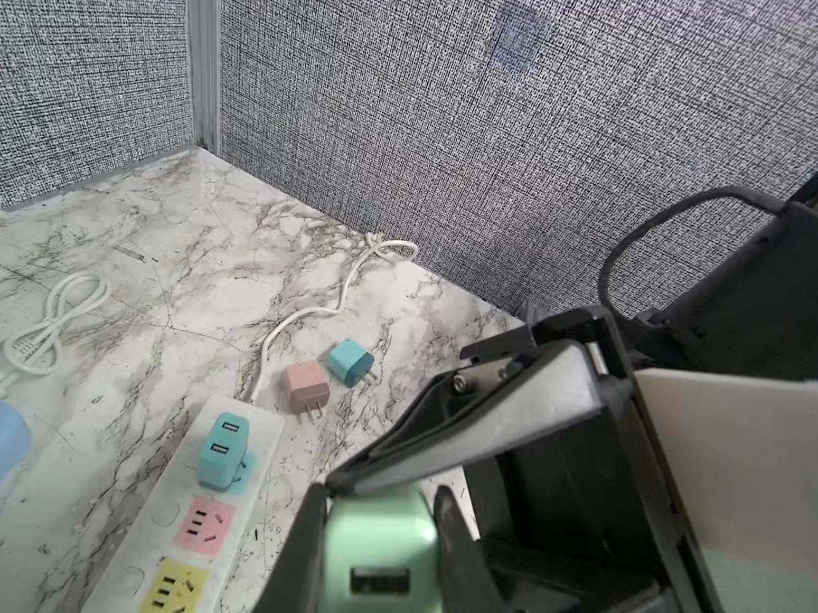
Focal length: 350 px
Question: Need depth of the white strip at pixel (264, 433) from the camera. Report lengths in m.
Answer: 0.329 m, roughly.

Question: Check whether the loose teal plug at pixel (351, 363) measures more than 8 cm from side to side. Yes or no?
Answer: No.

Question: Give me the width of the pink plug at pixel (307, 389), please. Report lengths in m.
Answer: It's about 0.048 m across.

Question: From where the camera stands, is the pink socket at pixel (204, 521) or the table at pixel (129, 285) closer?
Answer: The pink socket sits closer.

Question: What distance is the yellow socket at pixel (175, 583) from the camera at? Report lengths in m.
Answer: Estimated at 0.241 m.

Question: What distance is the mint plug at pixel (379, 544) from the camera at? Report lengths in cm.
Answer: 7.0 cm, roughly.

